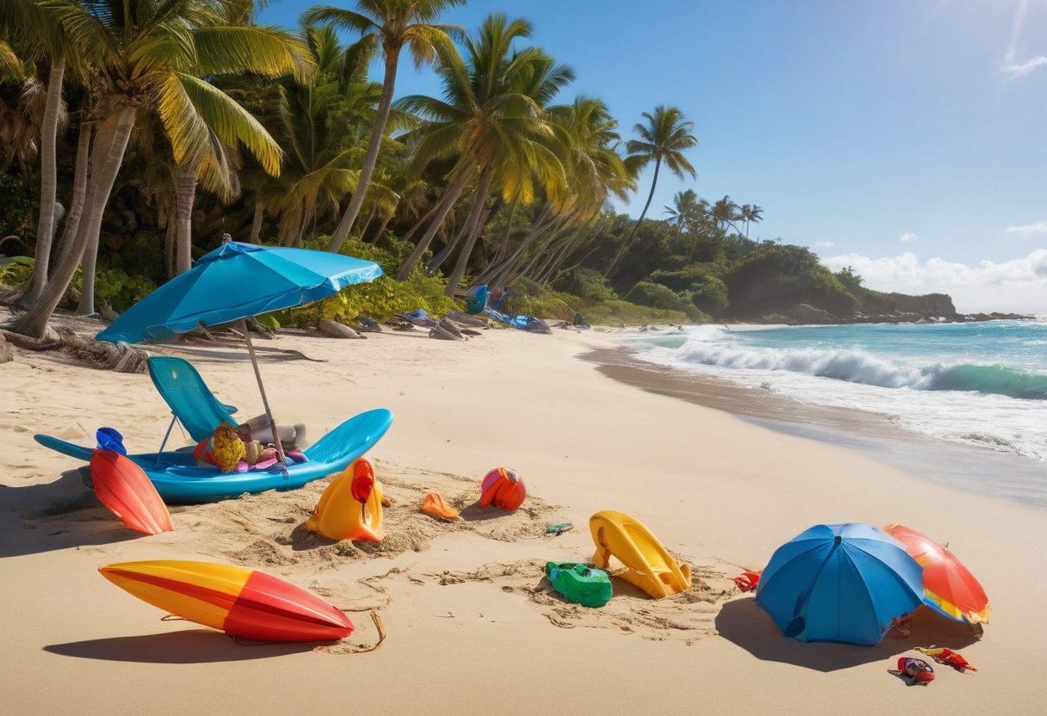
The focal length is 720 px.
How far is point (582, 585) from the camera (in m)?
3.199
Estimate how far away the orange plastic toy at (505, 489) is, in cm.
450.0
